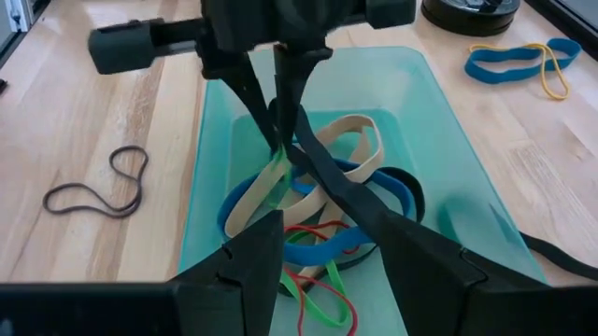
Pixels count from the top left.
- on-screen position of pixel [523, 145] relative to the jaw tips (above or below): above
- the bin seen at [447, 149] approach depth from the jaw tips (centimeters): 17.7
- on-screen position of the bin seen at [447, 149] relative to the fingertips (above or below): above
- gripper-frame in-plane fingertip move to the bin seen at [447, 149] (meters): right: 0.126 / down: 0.026
